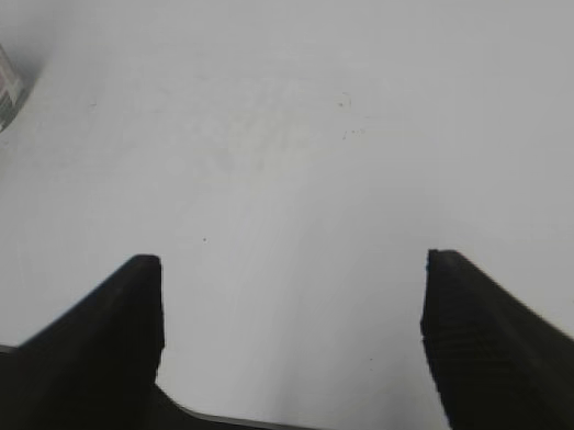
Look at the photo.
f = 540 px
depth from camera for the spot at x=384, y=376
Approx. 33.9 centimeters.

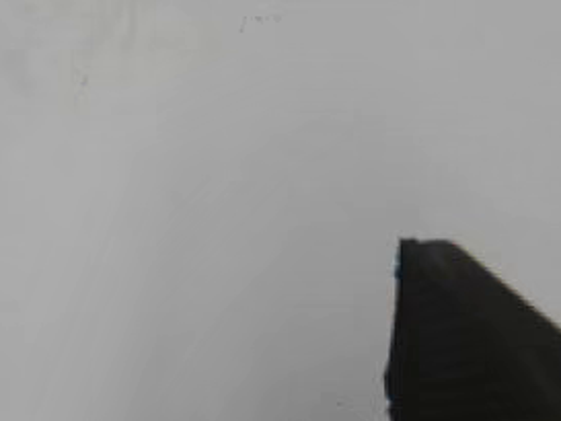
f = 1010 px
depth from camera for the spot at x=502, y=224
Approx. 40.7 centimeters.

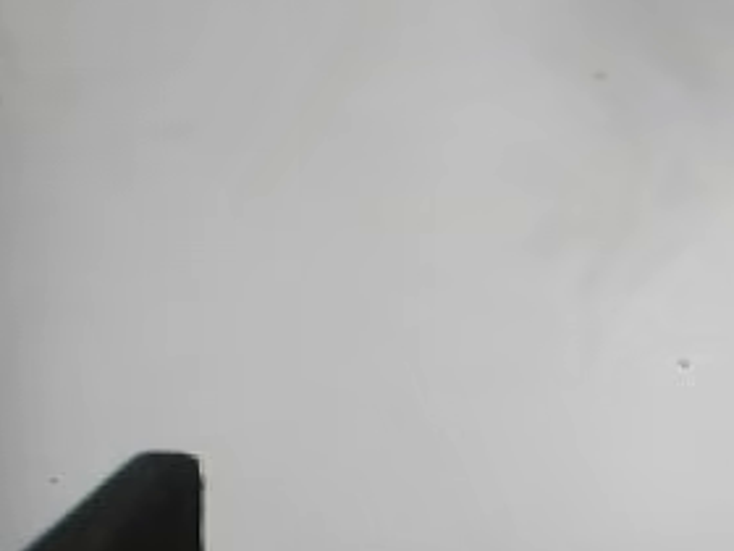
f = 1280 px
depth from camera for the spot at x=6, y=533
Approx. 38.3 centimeters.

